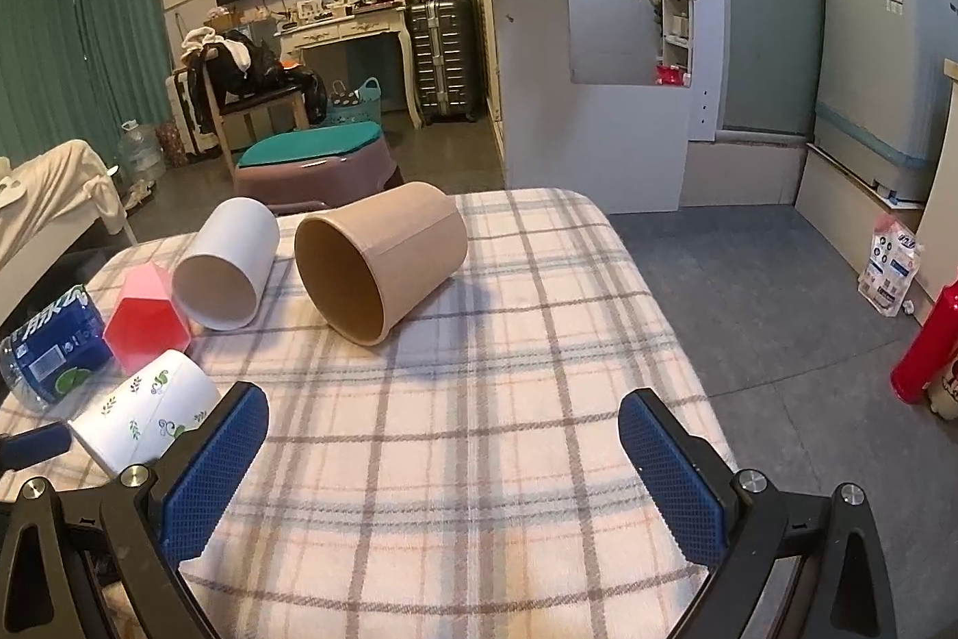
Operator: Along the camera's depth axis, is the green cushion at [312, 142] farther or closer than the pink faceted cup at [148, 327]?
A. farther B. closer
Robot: A
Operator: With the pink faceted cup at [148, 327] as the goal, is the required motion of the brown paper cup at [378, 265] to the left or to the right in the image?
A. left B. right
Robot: A
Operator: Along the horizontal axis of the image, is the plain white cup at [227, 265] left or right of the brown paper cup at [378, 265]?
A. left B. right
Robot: A
